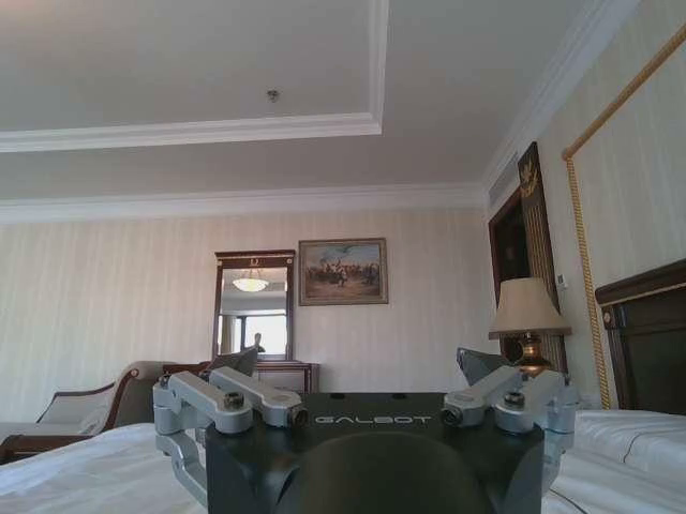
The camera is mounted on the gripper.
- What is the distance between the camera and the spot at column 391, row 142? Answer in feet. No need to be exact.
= 10
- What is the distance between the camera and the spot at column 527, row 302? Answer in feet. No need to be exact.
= 7
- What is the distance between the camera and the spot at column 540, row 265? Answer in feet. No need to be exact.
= 9
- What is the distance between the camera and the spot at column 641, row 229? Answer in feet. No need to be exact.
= 5
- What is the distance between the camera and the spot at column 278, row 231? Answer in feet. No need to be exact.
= 13
